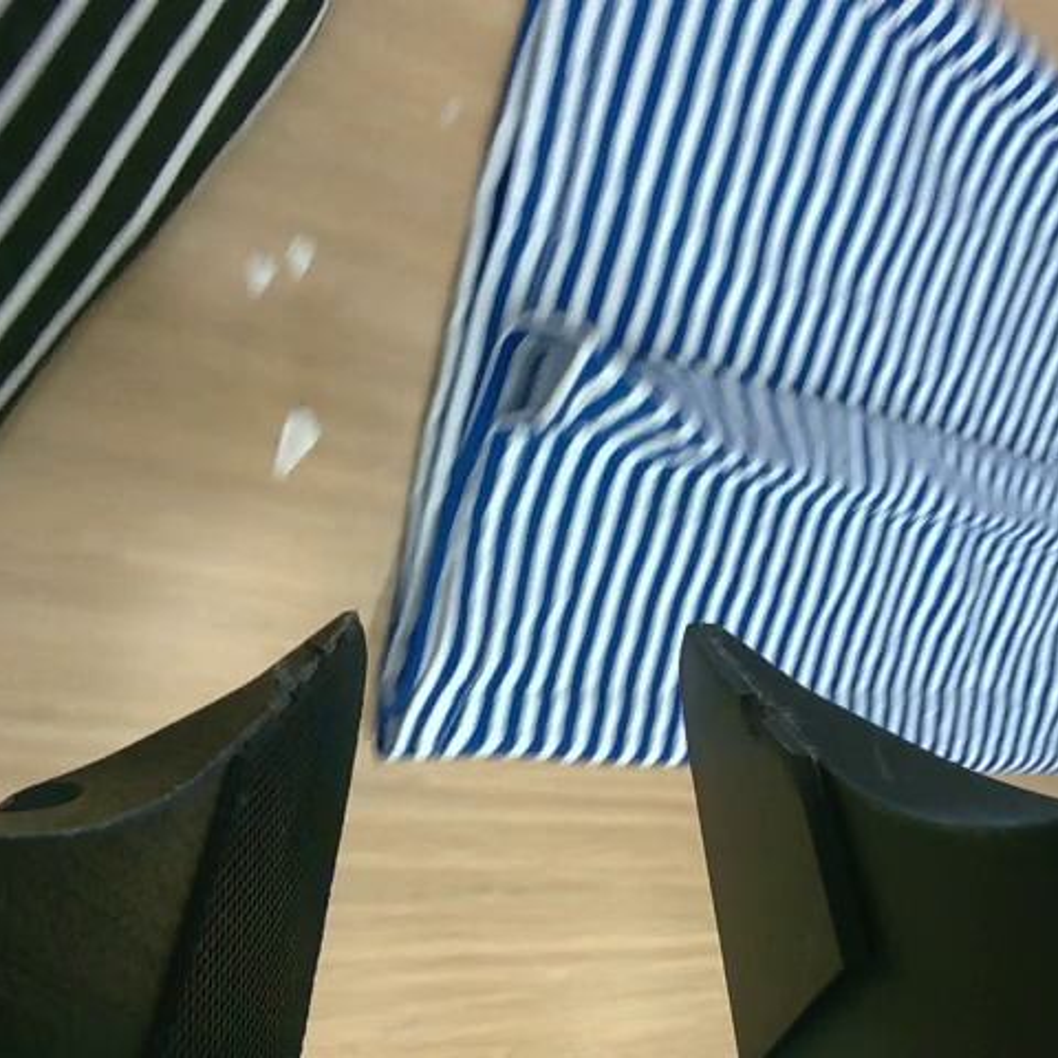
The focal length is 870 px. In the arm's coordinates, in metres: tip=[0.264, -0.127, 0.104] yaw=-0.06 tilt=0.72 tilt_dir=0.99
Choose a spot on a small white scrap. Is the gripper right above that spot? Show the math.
Small white scrap: at (298, 439)
Going straight down, the gripper lands at: (389, 515)
Gap right in the picture ≈ -0.022 m
Gap up in the picture ≈ 0.022 m
Picture right, in the arm's axes = (cos(yaw), sin(yaw)) = (cos(-0.06), sin(-0.06)) = (0.998, -0.060)
Picture up, in the arm's axes = (-sin(yaw), cos(yaw)) = (0.060, 0.998)
Move = gap right × picture right + gap up × picture up = -0.022 × (0.998, -0.060) + 0.022 × (0.060, 0.998) = (-0.021, 0.023) m
New position = tip + move = (0.264, -0.127) + (-0.021, 0.023) = (0.243, -0.104) m
Distance to move = √((-0.021)² + 0.023²) = 0.031 m
Lined up (within 0.02 m)? 0.031 ≥ 0.02, so no
